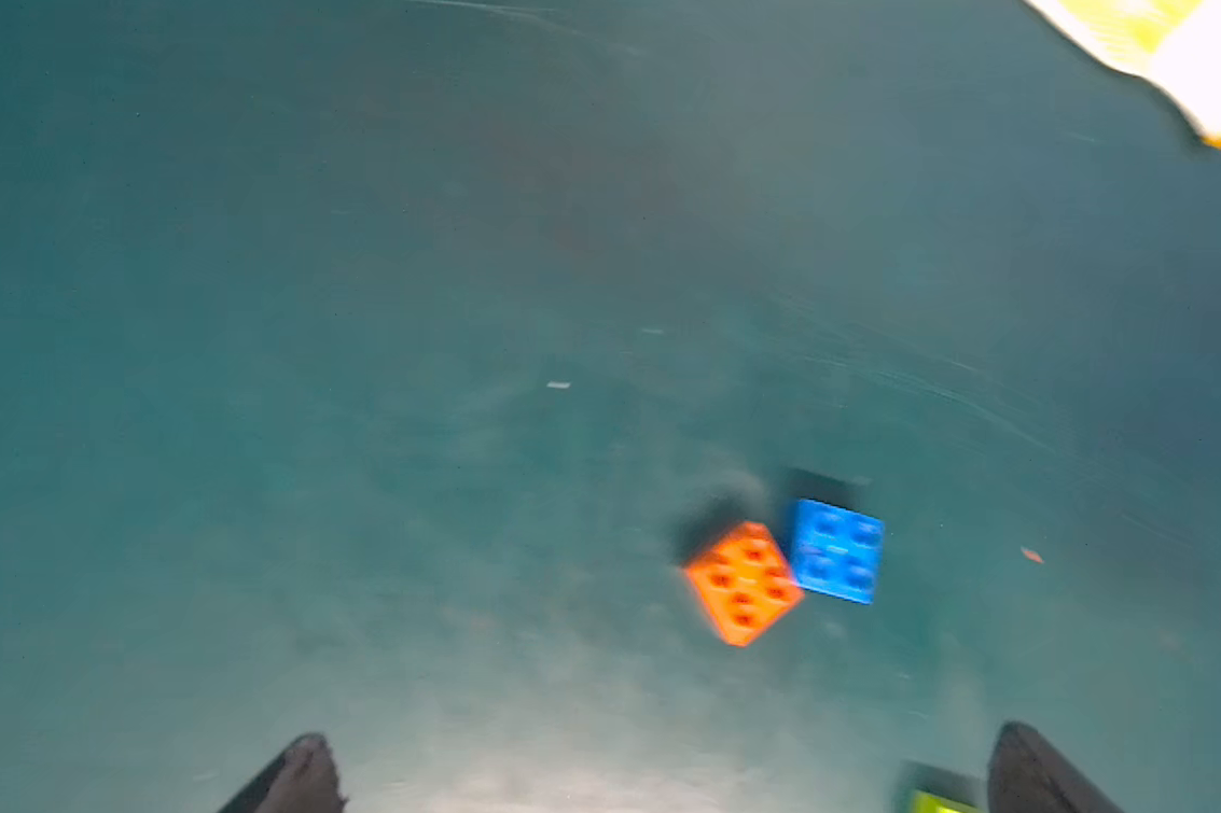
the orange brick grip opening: 3.5 cm.
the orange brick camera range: 27.4 cm.
